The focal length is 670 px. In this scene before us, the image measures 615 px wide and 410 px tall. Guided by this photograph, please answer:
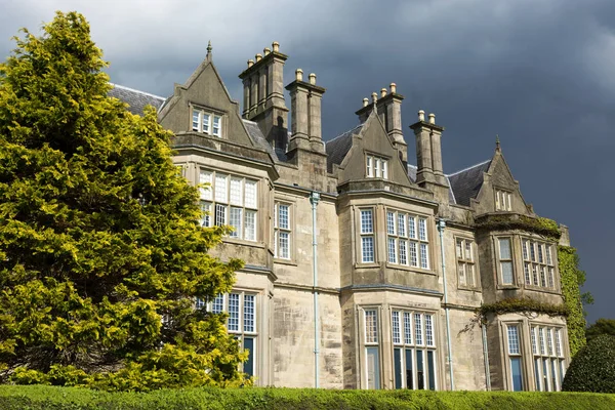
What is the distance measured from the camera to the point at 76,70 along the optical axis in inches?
544

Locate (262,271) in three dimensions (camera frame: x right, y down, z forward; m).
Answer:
(-1.30, 1.92, 19.61)

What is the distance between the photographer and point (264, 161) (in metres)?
20.8

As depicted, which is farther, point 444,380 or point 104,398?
point 444,380

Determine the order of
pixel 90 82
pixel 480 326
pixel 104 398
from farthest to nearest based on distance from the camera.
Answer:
pixel 480 326, pixel 90 82, pixel 104 398

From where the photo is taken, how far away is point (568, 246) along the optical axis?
30781mm

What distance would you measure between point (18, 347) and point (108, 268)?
83.2 inches

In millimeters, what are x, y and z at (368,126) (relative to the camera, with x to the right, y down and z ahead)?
(2289, -2943, 25312)

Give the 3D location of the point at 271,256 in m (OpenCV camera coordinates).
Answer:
(-1.11, 1.58, 20.58)

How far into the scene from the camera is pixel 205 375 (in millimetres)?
13109

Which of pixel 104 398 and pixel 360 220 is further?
pixel 360 220

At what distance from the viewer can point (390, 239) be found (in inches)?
917

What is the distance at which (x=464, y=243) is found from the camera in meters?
27.4

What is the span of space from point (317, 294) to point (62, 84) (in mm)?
11603

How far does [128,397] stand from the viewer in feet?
35.6

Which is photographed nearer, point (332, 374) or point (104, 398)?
point (104, 398)

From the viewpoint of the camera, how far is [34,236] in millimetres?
12219

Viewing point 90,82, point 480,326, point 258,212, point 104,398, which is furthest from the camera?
point 480,326

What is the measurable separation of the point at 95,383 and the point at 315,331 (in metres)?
10.8

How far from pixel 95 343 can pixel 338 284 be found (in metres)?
11.4

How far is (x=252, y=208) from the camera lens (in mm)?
20250

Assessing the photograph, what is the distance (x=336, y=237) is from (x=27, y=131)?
12513 mm

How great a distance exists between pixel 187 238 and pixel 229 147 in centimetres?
675
